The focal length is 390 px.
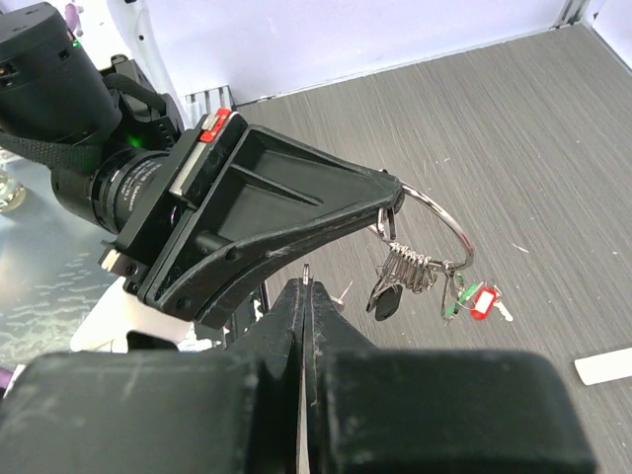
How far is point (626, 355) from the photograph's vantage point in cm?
45.3

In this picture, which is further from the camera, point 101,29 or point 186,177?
point 101,29

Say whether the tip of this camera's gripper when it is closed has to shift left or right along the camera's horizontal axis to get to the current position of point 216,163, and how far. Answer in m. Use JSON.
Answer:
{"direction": "left", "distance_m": 0.043}

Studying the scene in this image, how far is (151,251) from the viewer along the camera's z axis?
184 millimetres

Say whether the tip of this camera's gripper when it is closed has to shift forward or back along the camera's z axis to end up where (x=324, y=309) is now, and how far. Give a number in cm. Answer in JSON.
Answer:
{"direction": "back", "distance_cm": 4.0}

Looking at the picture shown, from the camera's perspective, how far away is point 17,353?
575 millimetres

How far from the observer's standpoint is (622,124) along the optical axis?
63.3 centimetres

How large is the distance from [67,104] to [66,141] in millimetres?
21

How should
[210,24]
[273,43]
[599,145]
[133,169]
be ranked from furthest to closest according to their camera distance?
[273,43] > [210,24] > [599,145] > [133,169]

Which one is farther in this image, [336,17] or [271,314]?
[336,17]

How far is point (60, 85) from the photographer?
0.627ft

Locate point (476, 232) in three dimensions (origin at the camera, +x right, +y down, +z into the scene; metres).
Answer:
(0.247, -0.013, 0.576)

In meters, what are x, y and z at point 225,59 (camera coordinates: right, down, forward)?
(-0.164, -0.351, 0.745)

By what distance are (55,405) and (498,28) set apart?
3.196ft

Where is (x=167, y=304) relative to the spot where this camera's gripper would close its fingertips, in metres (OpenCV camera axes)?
(-0.062, 0.010, 0.023)

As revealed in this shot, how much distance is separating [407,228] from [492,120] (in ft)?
0.87

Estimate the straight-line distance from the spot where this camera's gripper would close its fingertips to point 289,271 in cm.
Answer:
43.7

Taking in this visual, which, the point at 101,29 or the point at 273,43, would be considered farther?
the point at 273,43

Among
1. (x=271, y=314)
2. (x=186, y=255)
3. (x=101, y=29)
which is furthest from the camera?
(x=101, y=29)

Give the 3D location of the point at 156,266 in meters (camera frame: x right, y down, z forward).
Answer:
(-0.071, 0.011, 0.179)

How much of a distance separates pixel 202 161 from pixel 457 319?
1.456 ft

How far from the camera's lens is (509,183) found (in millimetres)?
608

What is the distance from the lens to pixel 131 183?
0.20m

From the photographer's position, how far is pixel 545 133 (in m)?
0.64

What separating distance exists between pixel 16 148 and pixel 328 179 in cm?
16.6

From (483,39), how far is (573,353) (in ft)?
2.13

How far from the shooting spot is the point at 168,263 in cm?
17.7
